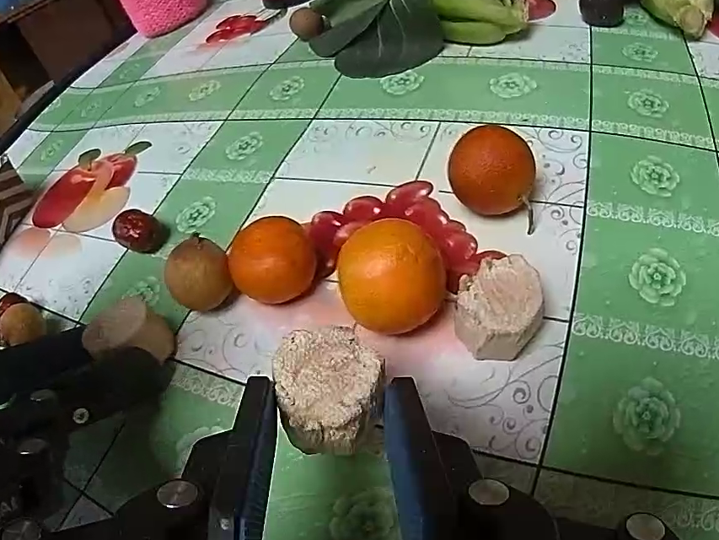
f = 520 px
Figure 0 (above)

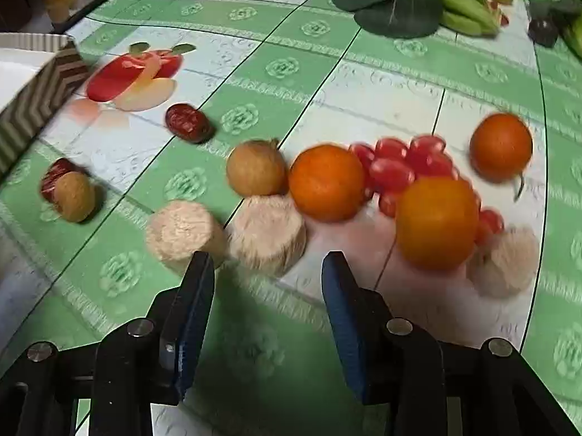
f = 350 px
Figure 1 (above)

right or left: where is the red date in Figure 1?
Left
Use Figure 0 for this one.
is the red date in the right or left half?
Left
